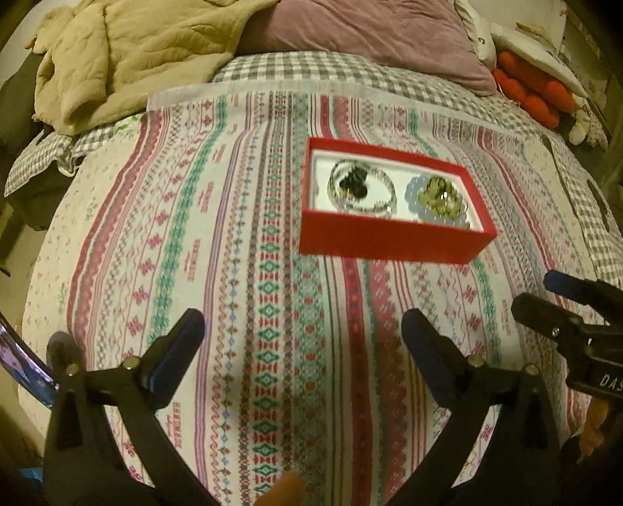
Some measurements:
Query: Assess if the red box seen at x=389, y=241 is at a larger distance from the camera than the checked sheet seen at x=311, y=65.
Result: Nope.
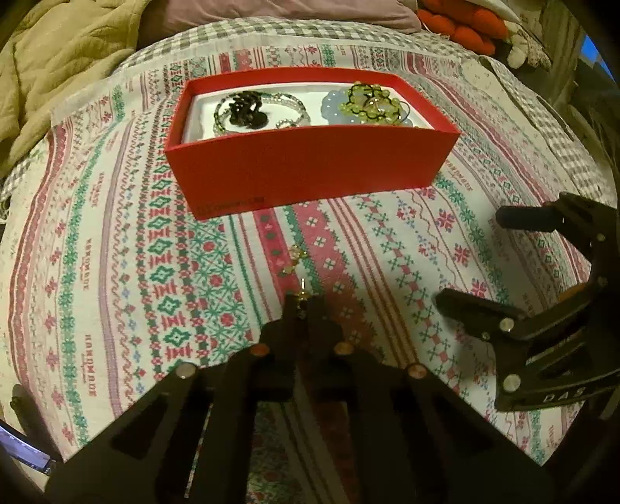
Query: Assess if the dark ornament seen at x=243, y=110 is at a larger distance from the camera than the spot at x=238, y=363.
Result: Yep.
